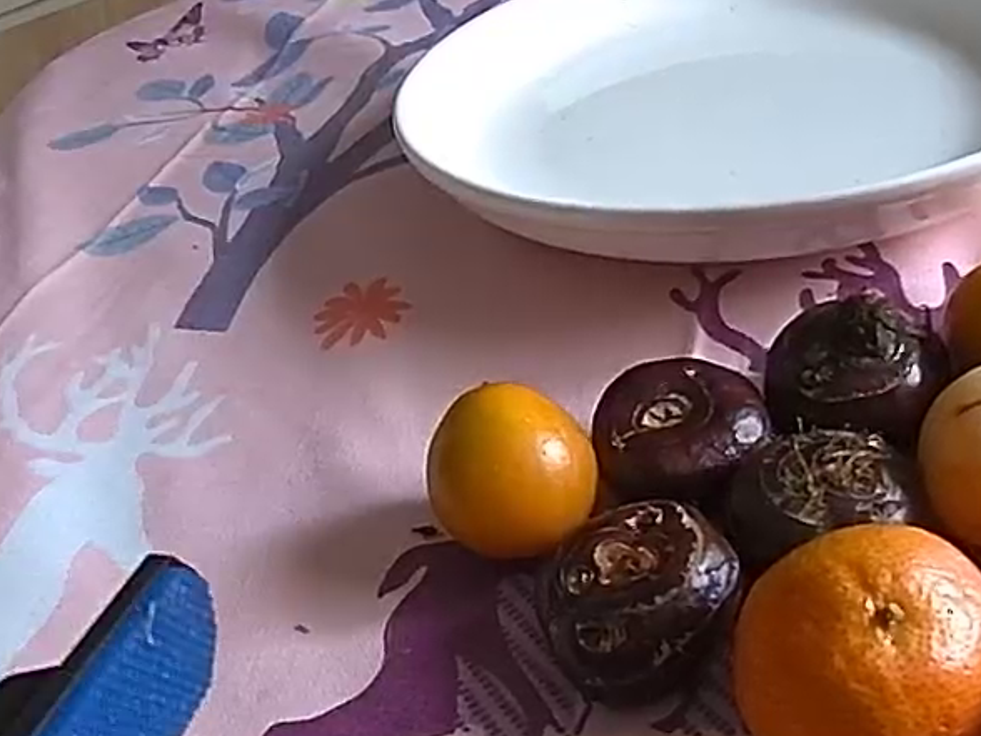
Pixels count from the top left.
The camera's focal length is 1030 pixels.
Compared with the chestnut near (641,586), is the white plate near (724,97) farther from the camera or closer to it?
farther

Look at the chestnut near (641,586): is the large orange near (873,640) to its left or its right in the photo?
right

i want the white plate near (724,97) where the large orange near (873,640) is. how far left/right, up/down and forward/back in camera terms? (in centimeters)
right by 0.1, then down by 12.7, then back by 24.4

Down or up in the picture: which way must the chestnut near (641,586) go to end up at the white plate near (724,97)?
up

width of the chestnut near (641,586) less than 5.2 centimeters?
yes

